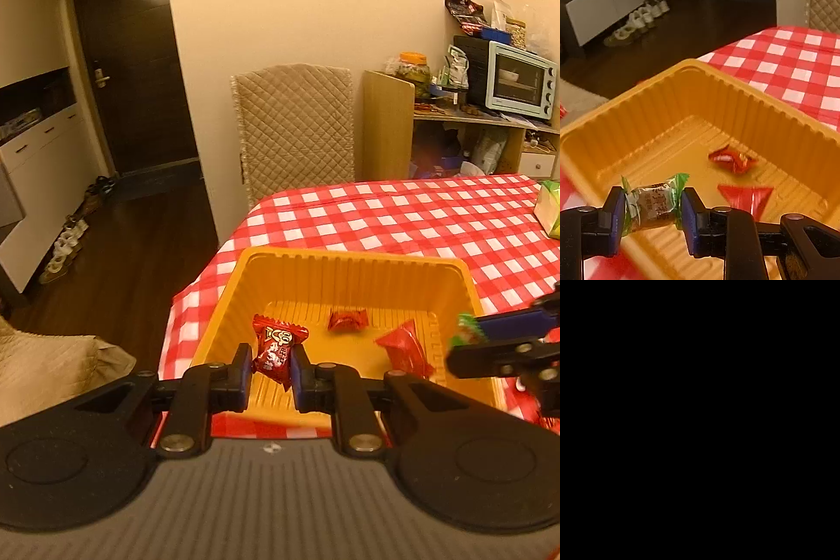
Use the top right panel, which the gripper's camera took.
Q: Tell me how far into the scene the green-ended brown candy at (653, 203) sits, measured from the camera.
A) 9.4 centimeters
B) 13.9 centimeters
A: B
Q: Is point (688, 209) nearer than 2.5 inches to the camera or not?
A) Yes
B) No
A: B
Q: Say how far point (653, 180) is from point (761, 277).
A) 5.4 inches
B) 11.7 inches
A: B
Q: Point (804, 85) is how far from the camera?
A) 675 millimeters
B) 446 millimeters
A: B
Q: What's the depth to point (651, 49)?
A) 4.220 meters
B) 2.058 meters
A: B
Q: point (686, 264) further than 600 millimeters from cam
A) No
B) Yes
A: A
